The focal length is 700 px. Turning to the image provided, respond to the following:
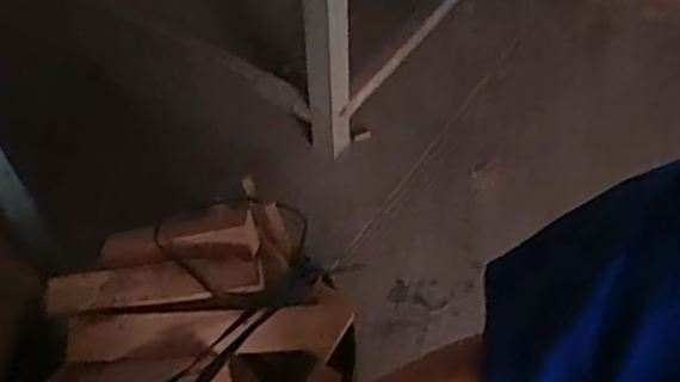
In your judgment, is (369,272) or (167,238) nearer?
(167,238)

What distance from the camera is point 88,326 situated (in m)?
1.035

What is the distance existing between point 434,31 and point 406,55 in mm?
122

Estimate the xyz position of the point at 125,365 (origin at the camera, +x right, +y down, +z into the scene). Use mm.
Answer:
(-315, 257, 1032)

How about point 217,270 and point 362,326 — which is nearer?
point 217,270

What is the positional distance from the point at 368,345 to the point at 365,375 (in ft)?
0.230

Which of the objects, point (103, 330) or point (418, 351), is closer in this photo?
point (103, 330)

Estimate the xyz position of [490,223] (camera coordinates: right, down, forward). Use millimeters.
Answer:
(408, 89, 1895)

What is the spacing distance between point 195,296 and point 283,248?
19.4cm

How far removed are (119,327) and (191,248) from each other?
0.157 m

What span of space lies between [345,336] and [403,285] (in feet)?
1.728

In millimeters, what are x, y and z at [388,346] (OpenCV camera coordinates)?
(111, 358, 1614)

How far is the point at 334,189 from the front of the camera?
2.010 m

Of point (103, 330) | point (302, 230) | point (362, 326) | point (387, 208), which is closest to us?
point (103, 330)

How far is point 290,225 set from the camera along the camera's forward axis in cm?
119.8

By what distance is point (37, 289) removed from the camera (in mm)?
1391

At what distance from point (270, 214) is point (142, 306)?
0.863 feet

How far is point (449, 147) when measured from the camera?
2.009 m

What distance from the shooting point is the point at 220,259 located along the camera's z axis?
1.093 m

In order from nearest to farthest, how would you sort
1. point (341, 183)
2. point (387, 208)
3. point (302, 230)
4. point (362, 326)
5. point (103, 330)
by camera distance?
point (103, 330)
point (302, 230)
point (362, 326)
point (387, 208)
point (341, 183)

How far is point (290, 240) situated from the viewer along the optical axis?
119.7 centimetres

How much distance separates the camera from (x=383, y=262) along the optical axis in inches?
65.44

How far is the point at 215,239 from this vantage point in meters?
1.102
